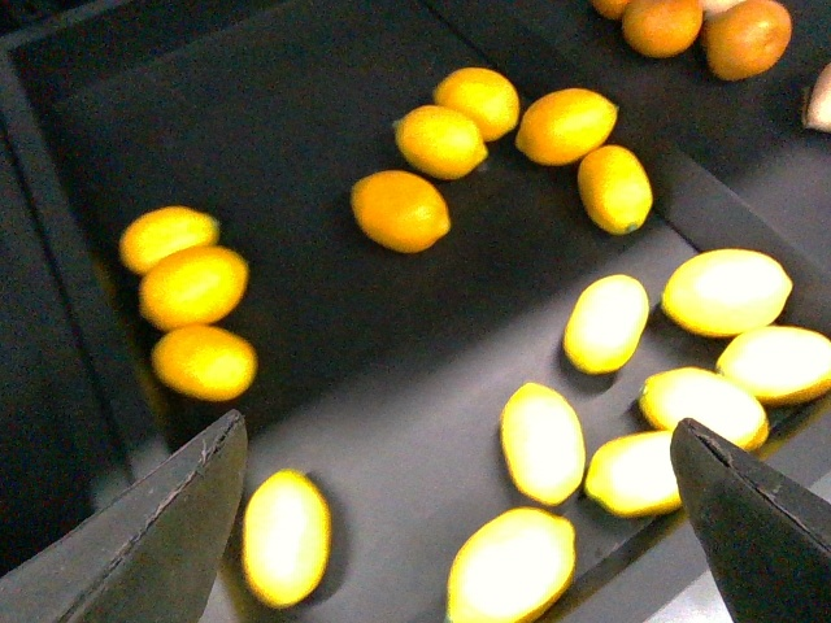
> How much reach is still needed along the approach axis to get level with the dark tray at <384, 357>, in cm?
28.5cm
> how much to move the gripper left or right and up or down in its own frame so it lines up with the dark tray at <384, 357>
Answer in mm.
left by 35mm and down by 177mm
